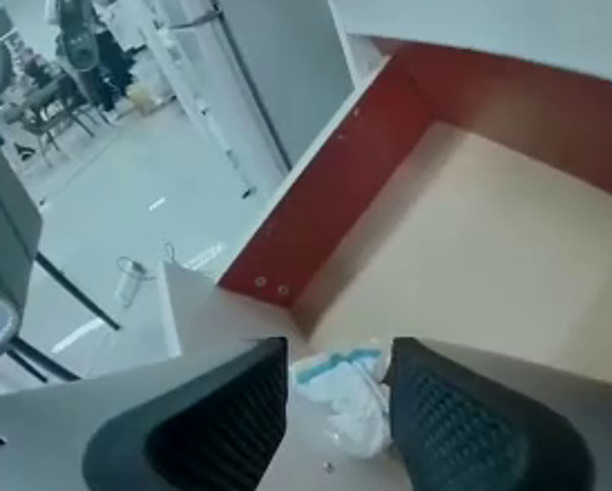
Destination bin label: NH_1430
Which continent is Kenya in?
Kenya is in Africa.
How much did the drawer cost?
Can't tell from the photo
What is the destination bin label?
The destination bin label is NH_1430.
Estimate depth: the open drawer at (528,239). I need it in mm. Format: JSON
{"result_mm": 219}
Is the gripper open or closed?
Partly open
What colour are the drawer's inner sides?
The drawer's inner sides are red.
